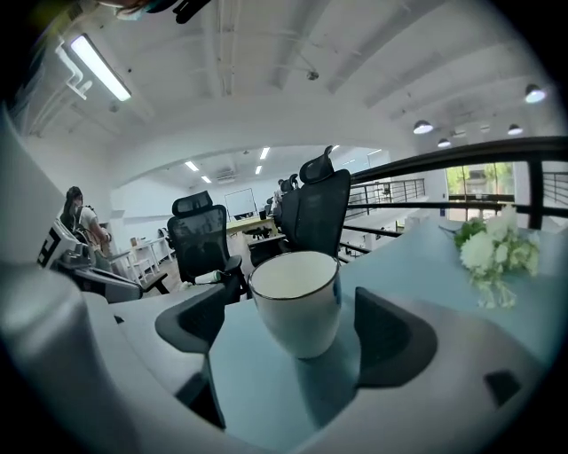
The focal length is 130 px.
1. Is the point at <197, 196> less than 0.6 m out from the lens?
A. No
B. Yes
A
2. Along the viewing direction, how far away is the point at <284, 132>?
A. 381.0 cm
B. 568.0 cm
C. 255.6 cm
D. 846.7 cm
C
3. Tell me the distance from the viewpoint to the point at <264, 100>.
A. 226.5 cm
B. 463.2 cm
A
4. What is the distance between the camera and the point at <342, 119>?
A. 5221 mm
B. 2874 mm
B
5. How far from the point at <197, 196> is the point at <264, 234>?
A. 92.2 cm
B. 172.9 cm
A
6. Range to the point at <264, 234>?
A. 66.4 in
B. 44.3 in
A
